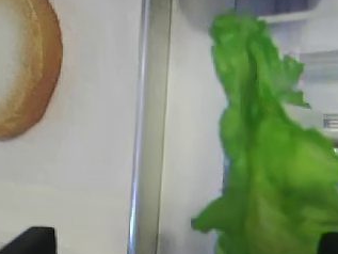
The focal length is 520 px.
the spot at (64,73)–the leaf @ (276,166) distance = 206 millimetres
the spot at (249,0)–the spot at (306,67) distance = 42 millimetres
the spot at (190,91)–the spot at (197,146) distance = 26 millimetres
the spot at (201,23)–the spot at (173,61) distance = 22 millimetres
